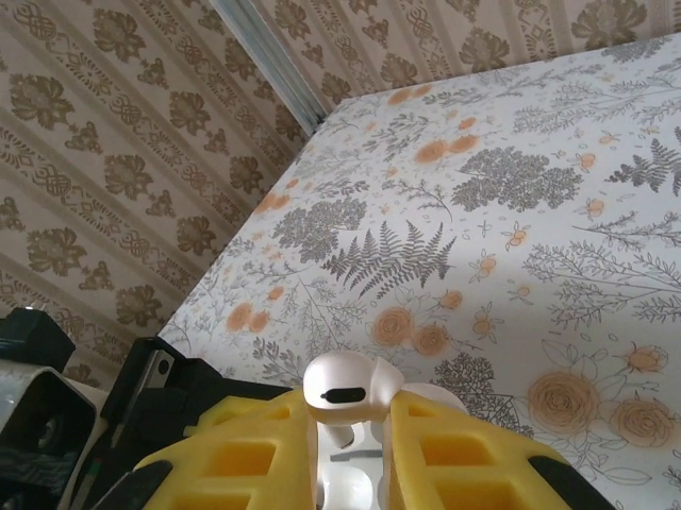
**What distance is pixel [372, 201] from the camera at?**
The depth is 50.4 centimeters.

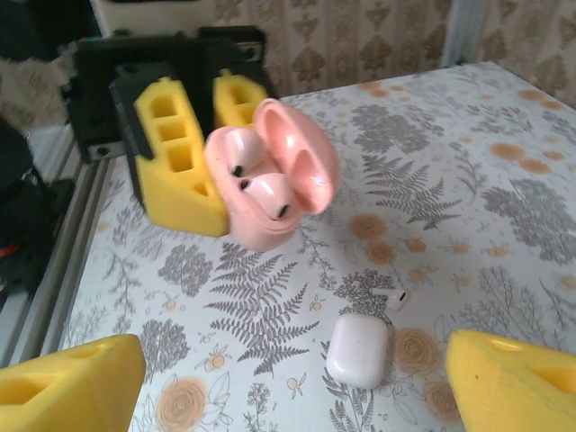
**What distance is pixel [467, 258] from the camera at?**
The depth is 35.1 centimeters.

